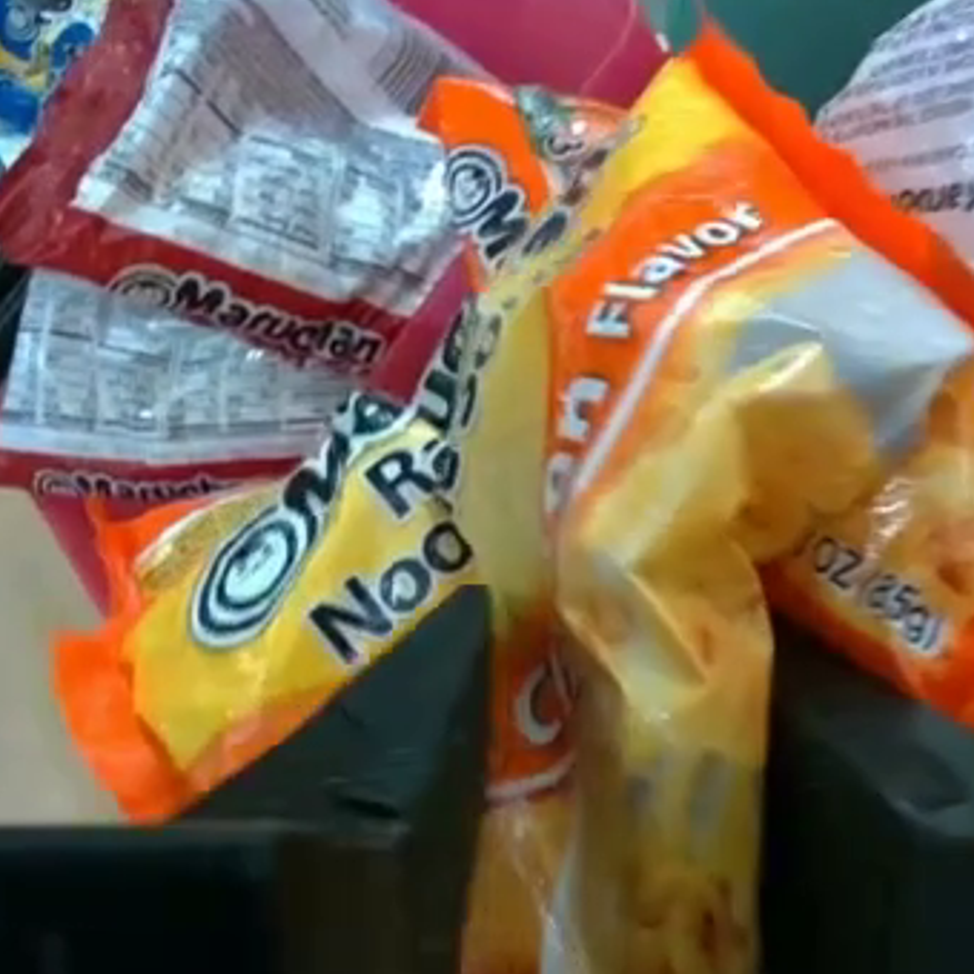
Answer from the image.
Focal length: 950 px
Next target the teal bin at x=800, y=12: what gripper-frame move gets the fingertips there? Right 4.2 cm, up 7.7 cm, forward 10.2 cm
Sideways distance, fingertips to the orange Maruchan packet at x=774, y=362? Right 1.0 cm
